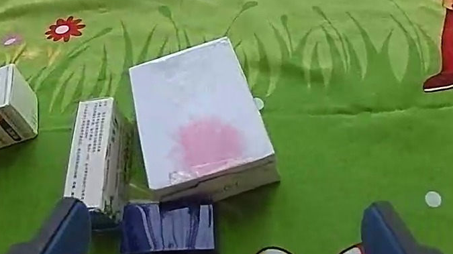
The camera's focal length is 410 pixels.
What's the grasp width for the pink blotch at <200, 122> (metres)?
0.036 metres

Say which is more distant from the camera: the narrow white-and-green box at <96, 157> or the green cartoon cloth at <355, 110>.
the green cartoon cloth

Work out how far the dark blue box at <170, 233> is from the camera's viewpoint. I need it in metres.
0.194 metres

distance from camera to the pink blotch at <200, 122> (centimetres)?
21.9 centimetres

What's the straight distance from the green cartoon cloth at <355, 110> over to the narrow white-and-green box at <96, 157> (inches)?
6.2 inches

